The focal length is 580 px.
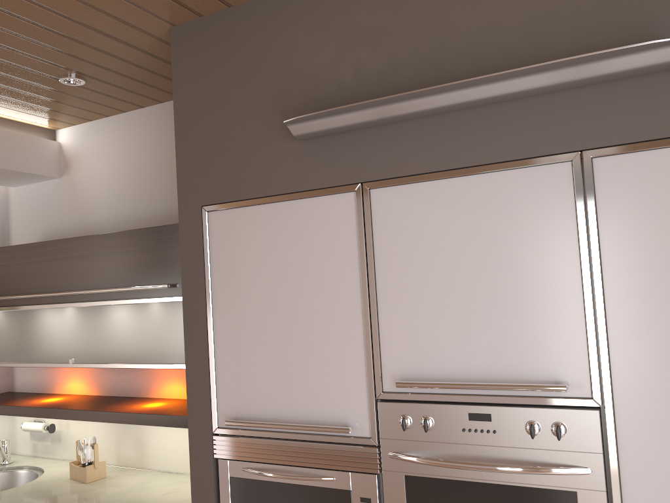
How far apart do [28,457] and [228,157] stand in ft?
7.76

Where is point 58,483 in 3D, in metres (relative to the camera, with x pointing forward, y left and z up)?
(2.73, 1.30, -1.09)

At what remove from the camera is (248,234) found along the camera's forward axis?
1.90 metres

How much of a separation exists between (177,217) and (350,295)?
1376 mm

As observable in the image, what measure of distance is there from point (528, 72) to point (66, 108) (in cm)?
232

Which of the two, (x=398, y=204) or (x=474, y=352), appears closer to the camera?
(x=474, y=352)

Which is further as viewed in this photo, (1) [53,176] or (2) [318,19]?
(1) [53,176]

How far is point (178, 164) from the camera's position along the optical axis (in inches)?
79.8

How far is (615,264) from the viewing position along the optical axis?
4.62ft

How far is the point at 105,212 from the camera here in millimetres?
3022

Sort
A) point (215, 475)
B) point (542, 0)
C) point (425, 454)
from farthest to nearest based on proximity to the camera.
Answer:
point (215, 475)
point (425, 454)
point (542, 0)

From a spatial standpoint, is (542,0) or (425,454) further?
(425,454)

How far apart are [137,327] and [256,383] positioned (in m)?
0.86

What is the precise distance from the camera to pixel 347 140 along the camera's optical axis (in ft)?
5.69

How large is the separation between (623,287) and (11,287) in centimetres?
272

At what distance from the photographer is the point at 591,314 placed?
4.67ft

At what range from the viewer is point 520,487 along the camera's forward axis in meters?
1.49

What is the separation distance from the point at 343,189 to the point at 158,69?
46.8 inches

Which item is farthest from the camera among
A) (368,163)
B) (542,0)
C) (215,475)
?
(215,475)

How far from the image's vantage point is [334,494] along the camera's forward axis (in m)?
1.73

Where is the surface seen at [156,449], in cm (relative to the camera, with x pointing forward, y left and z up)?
(283, 87, -96)

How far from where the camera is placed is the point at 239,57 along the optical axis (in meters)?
1.92

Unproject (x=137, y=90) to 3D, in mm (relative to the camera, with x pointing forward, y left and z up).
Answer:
(2672, 909, 740)
